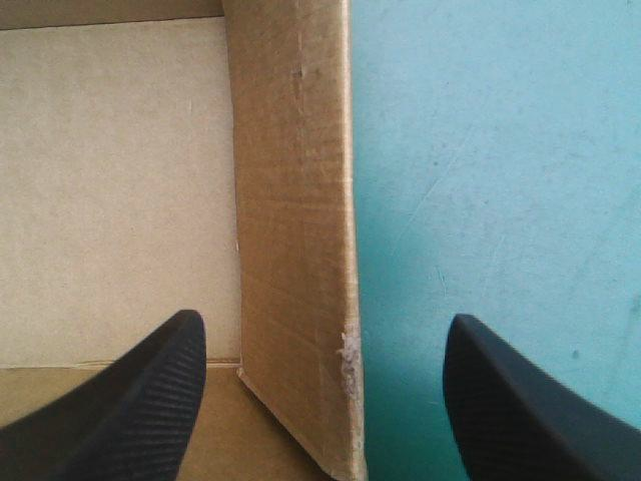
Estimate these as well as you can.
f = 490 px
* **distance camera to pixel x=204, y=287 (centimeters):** 26
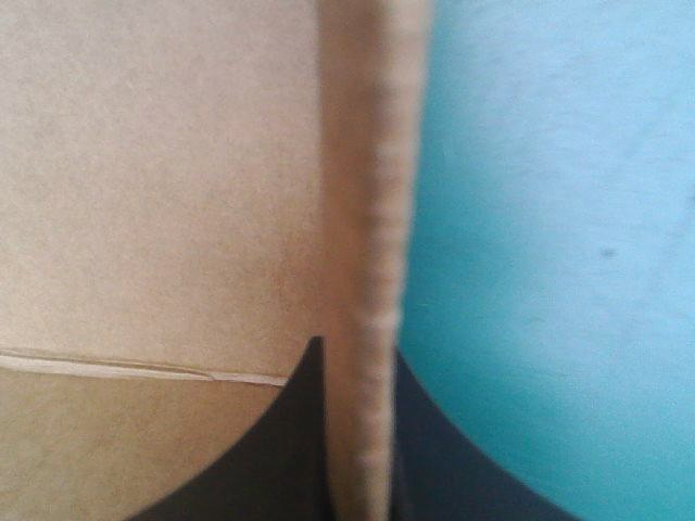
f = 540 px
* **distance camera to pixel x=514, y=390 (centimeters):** 23
